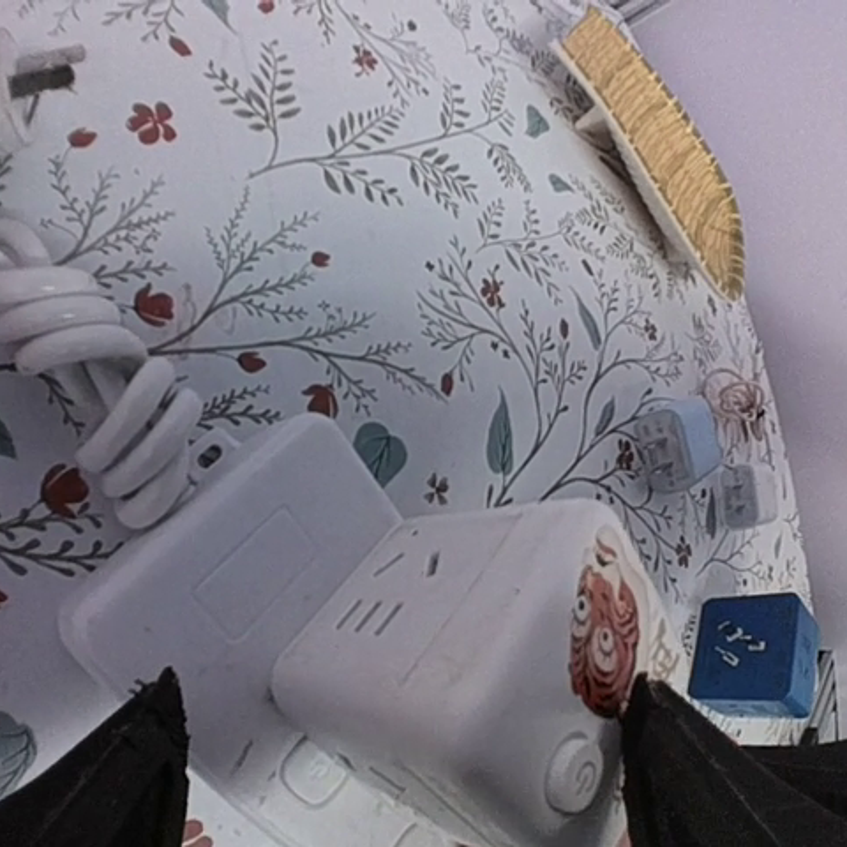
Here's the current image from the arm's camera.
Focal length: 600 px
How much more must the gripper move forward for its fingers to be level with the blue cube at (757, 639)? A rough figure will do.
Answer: Estimated 13cm.
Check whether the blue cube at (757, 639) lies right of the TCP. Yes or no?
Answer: Yes.
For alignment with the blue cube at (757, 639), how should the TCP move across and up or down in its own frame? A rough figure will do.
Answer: It's 19cm right and 13cm down.
